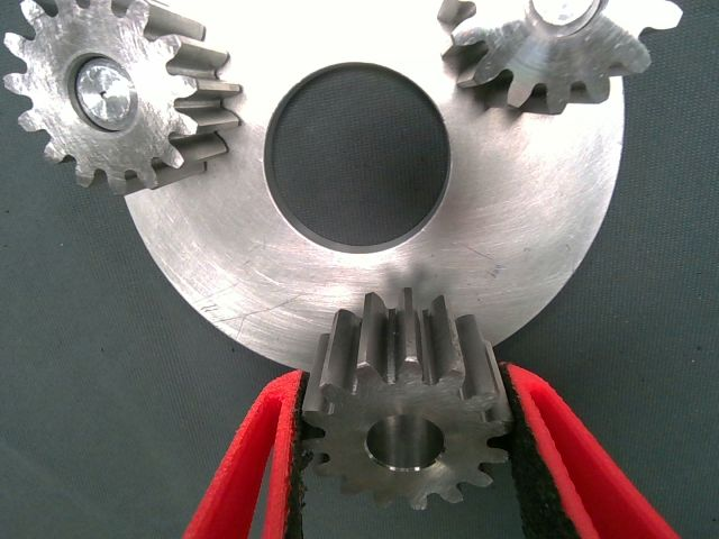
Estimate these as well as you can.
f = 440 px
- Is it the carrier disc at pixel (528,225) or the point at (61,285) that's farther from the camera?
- The point at (61,285).
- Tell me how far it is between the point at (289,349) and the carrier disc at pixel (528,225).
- 8.0 cm.
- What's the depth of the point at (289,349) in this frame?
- 13.7 cm.
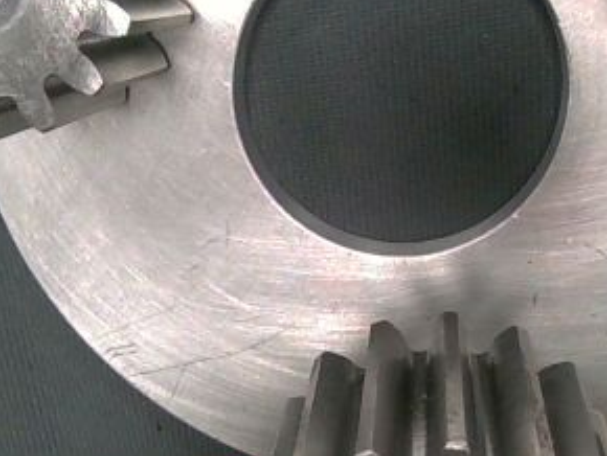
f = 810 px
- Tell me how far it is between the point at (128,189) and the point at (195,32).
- 2.7 cm.
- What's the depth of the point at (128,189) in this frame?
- 13.0 cm.
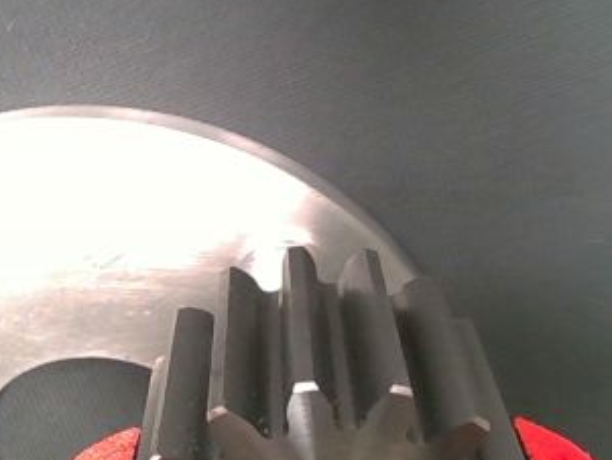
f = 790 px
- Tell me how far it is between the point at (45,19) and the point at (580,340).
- 10.6 cm.
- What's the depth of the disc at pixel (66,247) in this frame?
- 12.4 cm.
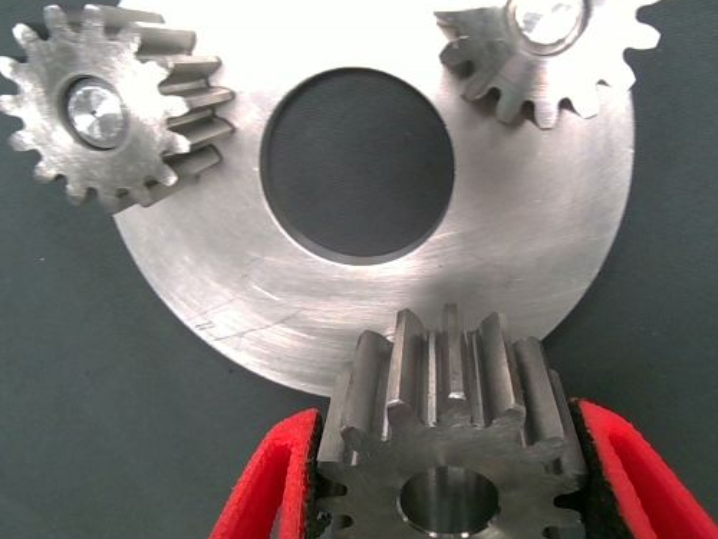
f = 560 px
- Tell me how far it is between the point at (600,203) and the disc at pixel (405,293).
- 5.4 cm.
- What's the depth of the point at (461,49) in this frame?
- 10.2 cm.
